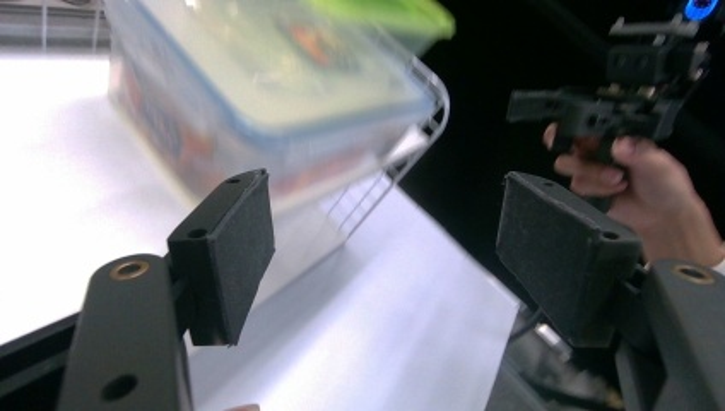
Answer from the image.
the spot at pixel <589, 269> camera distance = 8 cm
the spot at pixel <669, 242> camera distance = 34 cm
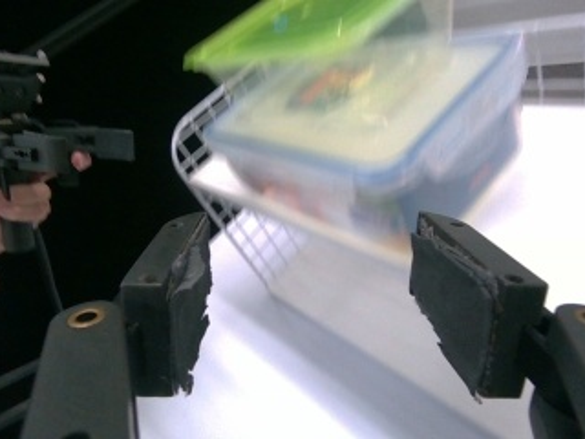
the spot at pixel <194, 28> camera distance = 124 cm
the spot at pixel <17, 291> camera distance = 113 cm
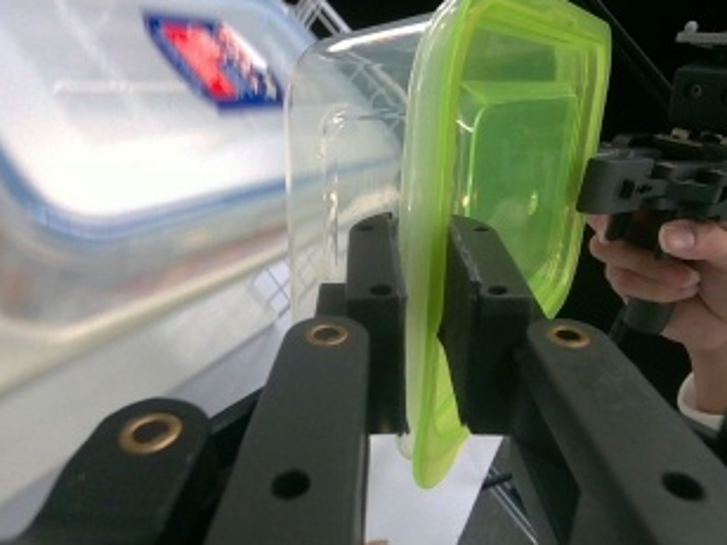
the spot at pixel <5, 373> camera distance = 33 cm
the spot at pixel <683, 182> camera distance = 22 cm
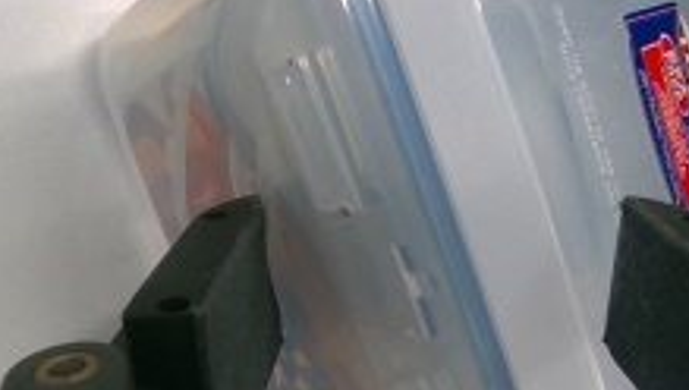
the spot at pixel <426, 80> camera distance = 8 cm
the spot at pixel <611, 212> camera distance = 10 cm
